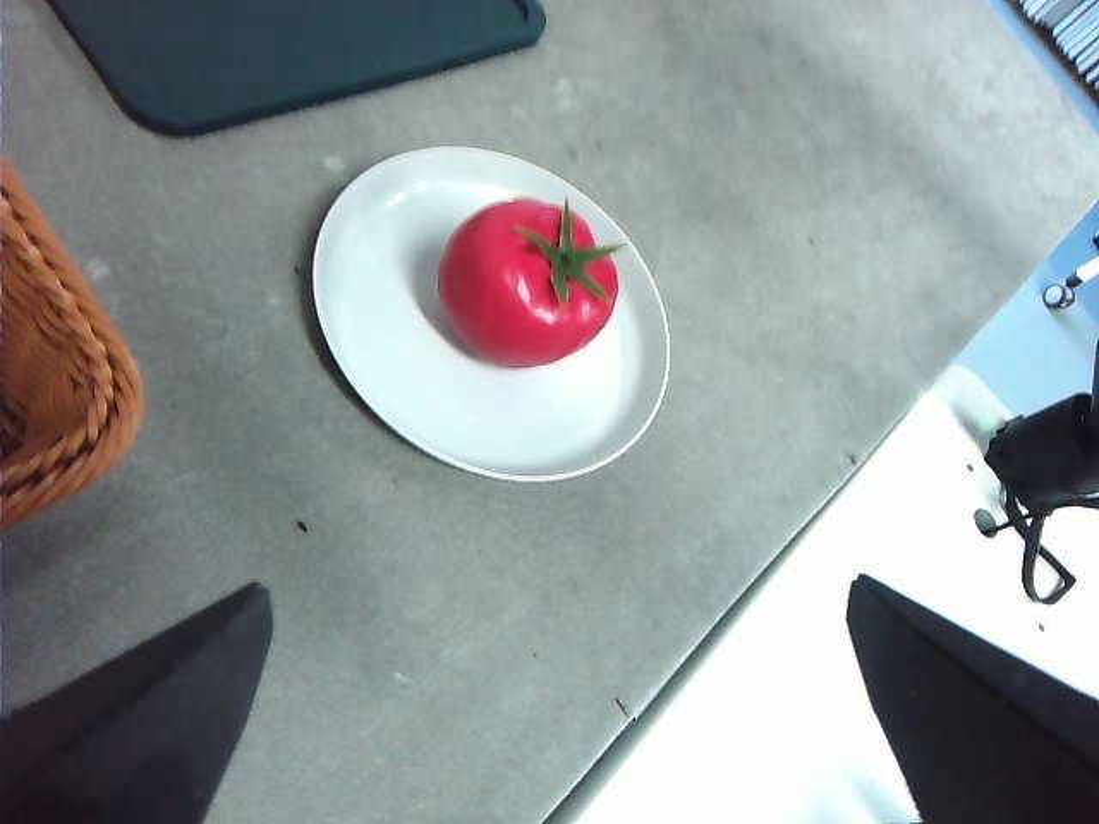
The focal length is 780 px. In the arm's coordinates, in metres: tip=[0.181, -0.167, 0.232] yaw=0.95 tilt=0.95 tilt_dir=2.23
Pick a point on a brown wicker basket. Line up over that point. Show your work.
Brown wicker basket: pixel (52, 368)
Spot straight below the gripper: (353, 761)
Offset right in the picture ≈ -0.122 m
Offset up in the picture ≈ 0.108 m
Picture right, in the arm's axes = (cos(yaw), sin(yaw)) = (cos(0.95), sin(0.95)) = (0.582, 0.813)
Picture up, in the arm's axes = (-sin(yaw), cos(yaw)) = (-0.813, 0.582)
Move = offset right * picture right + offset up * picture up = -0.122 * (0.582, 0.813) + 0.108 * (-0.813, 0.582) = (-0.159, -0.036) m
Goal = tip + move = (0.181, -0.167) + (-0.159, -0.036) = (0.022, -0.203) m
Length of the move = sqrt((-0.159)^2 + (-0.036)^2) = 0.163 m
Lined up to begin with (within 0.02 m)? 0.163 >= 0.02, so no
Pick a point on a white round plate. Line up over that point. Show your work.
White round plate: pixel (397, 361)
Spot straight below the gripper: (353, 761)
Offset right in the picture ≈ -0.005 m, ignoring height (the point only appears right of the landing spot because of the viewpoint)
Offset up in the picture ≈ 0.170 m
Picture right, in the arm's axes = (cos(yaw), sin(yaw)) = (cos(0.95), sin(0.95)) = (0.582, 0.813)
Picture up, in the arm's axes = (-sin(yaw), cos(yaw)) = (-0.813, 0.582)
Move = offset right * picture right + offset up * picture up = -0.005 * (0.582, 0.813) + 0.170 * (-0.813, 0.582) = (-0.141, 0.095) m
Goal = tip + move = (0.181, -0.167) + (-0.141, 0.095) = (0.040, -0.072) m
Length of the move = sqrt((-0.141)^2 + 0.095^2) = 0.170 m
Lined up to begin with (within 0.02 m)? 0.170 >= 0.02, so no
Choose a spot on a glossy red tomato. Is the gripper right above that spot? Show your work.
Glossy red tomato: pixel (519, 284)
Spot straight below the gripper: (353, 761)
Offset right in the picture ≈ 0.036 m
Offset up in the picture ≈ 0.184 m
Picture right, in the arm's axes = (cos(yaw), sin(yaw)) = (cos(0.95), sin(0.95)) = (0.582, 0.813)
Picture up, in the arm's axes = (-sin(yaw), cos(yaw)) = (-0.813, 0.582)
Move = offset right * picture right + offset up * picture up = 0.036 * (0.582, 0.813) + 0.184 * (-0.813, 0.582) = (-0.129, 0.136) m
Goal = tip + move = (0.181, -0.167) + (-0.129, 0.136) = (0.052, -0.031) m
Length of the move = sqrt((-0.129)^2 + 0.136^2) = 0.187 m
Lined up (within 0.02 m)? 0.187 >= 0.02, so no
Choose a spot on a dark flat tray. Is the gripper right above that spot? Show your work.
Dark flat tray: pixel (277, 52)
Spot straight below the gripper: (353, 761)
Offset right in the picture ≈ -0.087 m
Offset up in the picture ≈ 0.328 m
Picture right, in the arm's axes = (cos(yaw), sin(yaw)) = (cos(0.95), sin(0.95)) = (0.582, 0.813)
Picture up, in the arm's axes = (-sin(yaw), cos(yaw)) = (-0.813, 0.582)
Move = offset right * picture right + offset up * picture up = -0.087 * (0.582, 0.813) + 0.328 * (-0.813, 0.582) = (-0.317, 0.120) m
Goal = tip + move = (0.181, -0.167) + (-0.317, 0.120) = (-0.136, -0.047) m
Length of the move = sqrt((-0.317)^2 + 0.120^2) = 0.339 m
Lined up (within 0.02 m)? 0.339 >= 0.02, so no
